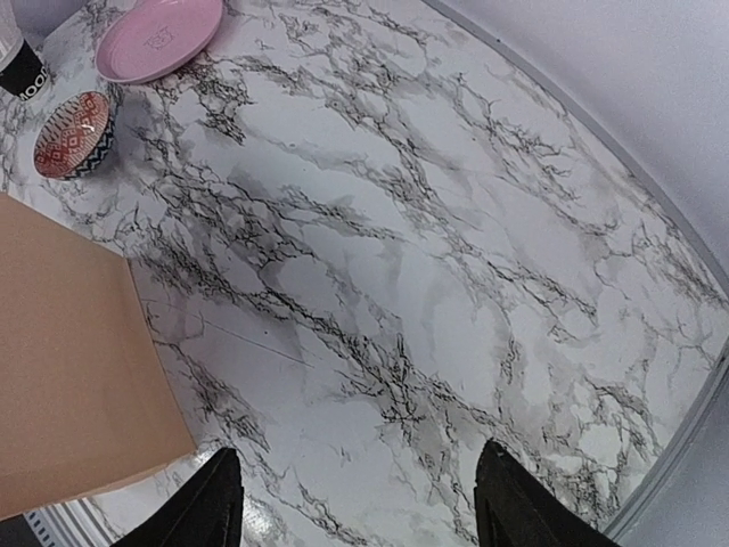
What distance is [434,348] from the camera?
1.104 feet

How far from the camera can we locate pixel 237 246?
14.37 inches

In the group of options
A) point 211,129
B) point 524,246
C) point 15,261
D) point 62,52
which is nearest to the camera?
point 15,261

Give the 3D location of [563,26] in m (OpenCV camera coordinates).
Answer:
(0.241, -0.282, 0.350)

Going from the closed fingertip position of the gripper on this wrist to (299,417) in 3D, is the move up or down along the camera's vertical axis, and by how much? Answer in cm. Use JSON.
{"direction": "down", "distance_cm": 7.6}

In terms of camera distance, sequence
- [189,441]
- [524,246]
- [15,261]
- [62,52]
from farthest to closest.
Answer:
[62,52] > [524,246] > [189,441] > [15,261]

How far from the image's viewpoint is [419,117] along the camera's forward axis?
0.397 meters

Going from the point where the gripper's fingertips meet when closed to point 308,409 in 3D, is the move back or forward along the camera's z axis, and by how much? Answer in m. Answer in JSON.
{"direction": "forward", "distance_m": 0.232}

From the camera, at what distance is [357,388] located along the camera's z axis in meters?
0.330

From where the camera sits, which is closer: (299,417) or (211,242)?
(299,417)

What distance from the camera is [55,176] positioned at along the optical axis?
1.095 ft

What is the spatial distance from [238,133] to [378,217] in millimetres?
181

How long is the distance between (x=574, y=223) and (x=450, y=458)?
0.860ft

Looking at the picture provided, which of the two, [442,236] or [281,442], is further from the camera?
[442,236]

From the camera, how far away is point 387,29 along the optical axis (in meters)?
0.435

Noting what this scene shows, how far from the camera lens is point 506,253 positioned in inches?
14.03

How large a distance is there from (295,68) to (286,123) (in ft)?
0.272

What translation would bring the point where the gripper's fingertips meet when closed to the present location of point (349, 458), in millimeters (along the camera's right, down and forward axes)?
(-6, 110, 220)

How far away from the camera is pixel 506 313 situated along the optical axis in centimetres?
34.2

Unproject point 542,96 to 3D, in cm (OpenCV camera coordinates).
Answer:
(22.6, -21.0, 40.5)

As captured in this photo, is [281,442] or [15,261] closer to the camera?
[15,261]

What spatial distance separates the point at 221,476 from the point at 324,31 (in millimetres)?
502

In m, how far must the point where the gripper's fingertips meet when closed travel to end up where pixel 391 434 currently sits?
0.244

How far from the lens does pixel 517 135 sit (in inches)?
15.35

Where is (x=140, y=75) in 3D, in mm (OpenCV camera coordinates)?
(-285, -259, 425)

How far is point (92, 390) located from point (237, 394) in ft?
0.463

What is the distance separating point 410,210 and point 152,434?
0.985 feet
